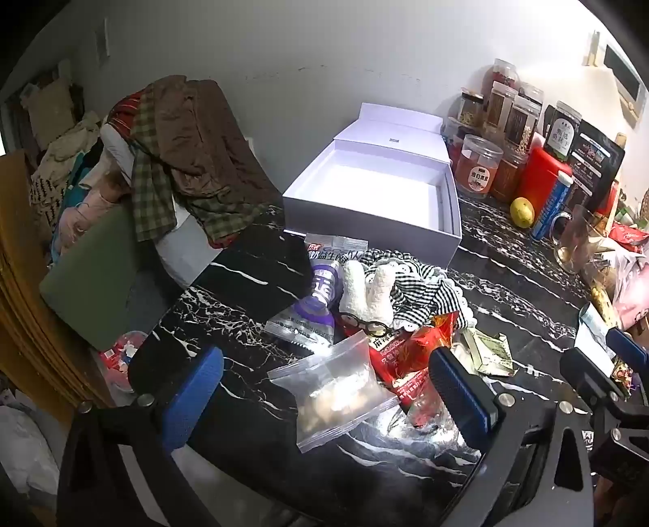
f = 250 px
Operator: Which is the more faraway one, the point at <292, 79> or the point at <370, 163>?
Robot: point at <292, 79>
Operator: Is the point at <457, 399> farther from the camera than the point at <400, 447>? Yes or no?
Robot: No
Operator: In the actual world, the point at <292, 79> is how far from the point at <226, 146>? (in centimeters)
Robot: 33
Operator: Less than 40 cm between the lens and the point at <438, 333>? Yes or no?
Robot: Yes
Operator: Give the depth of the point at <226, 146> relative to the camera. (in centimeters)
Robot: 75
